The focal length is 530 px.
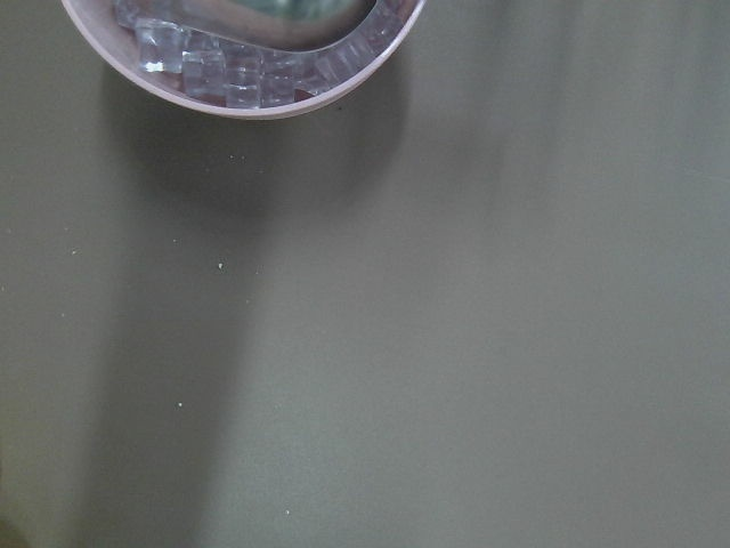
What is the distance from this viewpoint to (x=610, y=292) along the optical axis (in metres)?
0.366

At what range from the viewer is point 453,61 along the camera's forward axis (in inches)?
14.10

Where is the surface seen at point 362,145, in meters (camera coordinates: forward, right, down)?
(0.358, -0.003, -0.086)

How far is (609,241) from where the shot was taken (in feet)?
1.196

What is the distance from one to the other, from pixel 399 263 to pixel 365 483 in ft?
0.506

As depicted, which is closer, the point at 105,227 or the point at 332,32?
the point at 332,32

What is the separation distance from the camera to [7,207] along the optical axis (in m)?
0.353

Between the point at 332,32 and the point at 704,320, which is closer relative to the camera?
the point at 332,32

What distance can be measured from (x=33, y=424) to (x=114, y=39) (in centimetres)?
25.7

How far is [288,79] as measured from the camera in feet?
1.000

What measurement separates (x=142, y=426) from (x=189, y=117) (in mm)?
212

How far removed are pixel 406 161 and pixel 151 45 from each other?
169 millimetres

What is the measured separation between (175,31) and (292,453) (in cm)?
27.3

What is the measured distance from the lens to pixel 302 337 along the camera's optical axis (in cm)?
36.1

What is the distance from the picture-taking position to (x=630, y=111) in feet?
1.188

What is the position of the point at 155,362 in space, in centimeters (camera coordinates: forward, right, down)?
(35.9, -14.3, 6.1)

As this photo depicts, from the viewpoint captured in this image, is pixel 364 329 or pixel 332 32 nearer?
pixel 332 32

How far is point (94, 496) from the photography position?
36.0 centimetres

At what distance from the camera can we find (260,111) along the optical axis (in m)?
0.261

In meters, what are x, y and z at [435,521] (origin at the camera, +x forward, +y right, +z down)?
(0.367, 0.048, 0.173)

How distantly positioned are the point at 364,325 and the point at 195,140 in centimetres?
16.9
